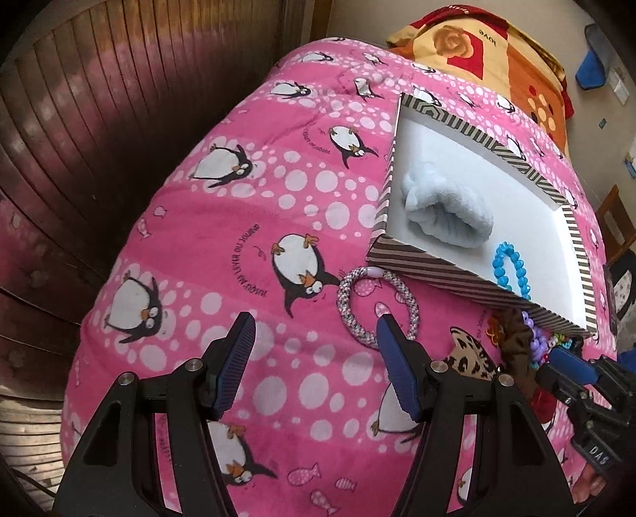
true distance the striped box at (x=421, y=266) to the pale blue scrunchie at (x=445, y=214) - 2.0 inches
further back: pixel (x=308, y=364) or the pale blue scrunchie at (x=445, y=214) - the pale blue scrunchie at (x=445, y=214)
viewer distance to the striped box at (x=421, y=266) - 5.8 inches
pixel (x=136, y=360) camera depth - 4.5 inches
